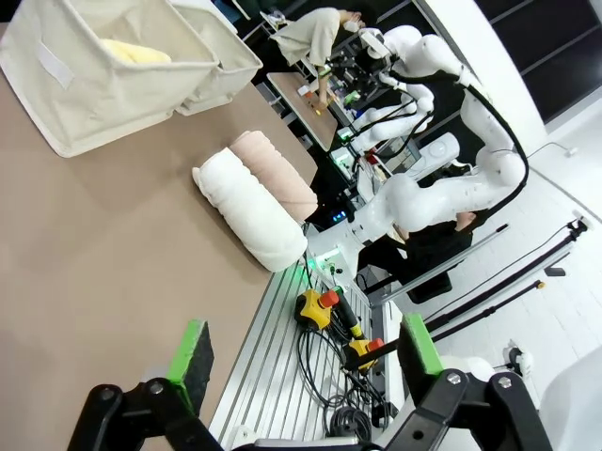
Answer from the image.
Pixel (480,397) has a depth from the camera of 0.087m.
In this image, the depth of pixel (508,29) is roughly 3.470m.
By my estimate, pixel (18,270) is 0.220m from the camera.
Pixel (512,22) appears at a camera distance of 3.403m.
Seen from the camera, pixel (33,276) lies at a depth of 0.231m.
The camera's distance to pixel (32,60) comes out to 0.264m.
From pixel (33,276) to pixel (508,29) it is 5.291m.
The depth of pixel (294,414) is 0.611m.
